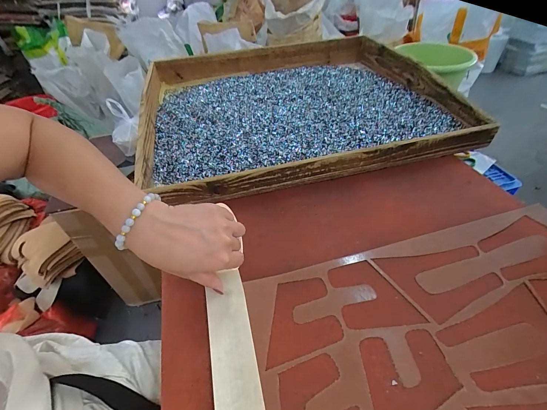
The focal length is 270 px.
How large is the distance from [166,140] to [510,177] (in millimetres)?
1091

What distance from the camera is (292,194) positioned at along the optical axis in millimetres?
513

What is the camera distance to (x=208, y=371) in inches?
12.04

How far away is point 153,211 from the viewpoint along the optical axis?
0.275 meters

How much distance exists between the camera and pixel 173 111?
69.9 cm

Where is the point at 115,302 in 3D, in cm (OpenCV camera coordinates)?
(-60.1, 36.9, 103.8)

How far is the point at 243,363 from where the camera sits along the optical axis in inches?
12.01

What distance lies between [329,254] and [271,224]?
10.5 centimetres

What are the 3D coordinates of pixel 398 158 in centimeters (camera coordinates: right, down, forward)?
(24.6, -9.2, 53.9)

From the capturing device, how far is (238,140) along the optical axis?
0.597 meters

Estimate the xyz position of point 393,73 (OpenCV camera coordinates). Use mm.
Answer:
(359, -391, 815)

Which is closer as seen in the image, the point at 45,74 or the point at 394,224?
the point at 394,224

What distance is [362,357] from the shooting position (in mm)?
308

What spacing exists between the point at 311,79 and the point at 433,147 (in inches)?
18.21

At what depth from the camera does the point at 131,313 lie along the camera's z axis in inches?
42.25

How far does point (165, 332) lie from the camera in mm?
342

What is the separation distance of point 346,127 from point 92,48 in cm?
210.7

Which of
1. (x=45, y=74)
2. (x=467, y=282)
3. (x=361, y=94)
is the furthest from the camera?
(x=45, y=74)

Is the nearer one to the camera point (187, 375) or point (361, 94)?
point (187, 375)

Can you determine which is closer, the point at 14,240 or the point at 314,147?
the point at 314,147

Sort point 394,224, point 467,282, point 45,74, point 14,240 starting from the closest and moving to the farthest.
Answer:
point 467,282
point 394,224
point 14,240
point 45,74

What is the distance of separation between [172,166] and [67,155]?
25.1cm

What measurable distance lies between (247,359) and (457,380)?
8.82 inches
